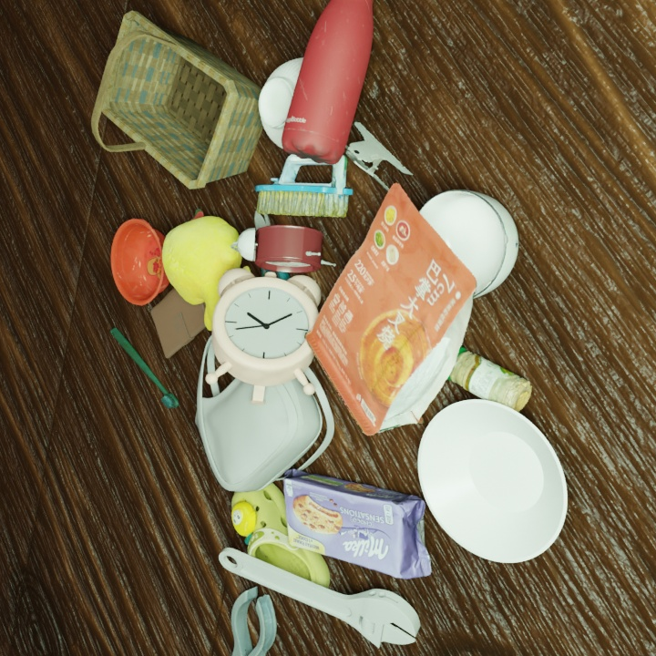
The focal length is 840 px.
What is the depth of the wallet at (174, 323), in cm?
125.3
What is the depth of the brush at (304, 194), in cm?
103.1
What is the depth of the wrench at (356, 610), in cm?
105.1
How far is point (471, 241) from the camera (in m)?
0.834
